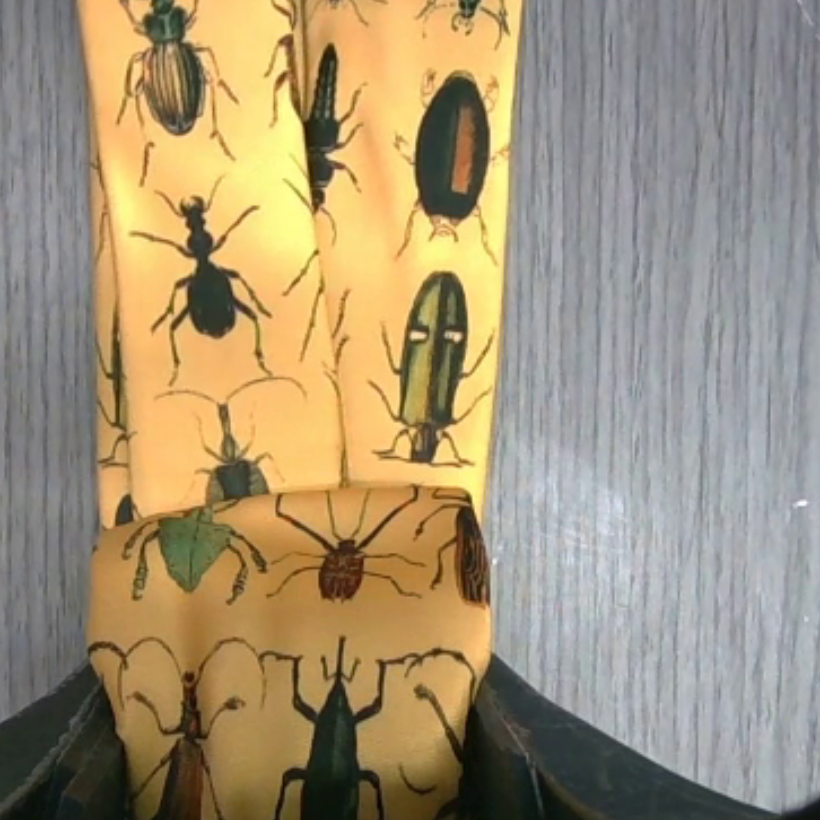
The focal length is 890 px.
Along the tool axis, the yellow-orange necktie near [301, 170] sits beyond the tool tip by 0.053 meters.
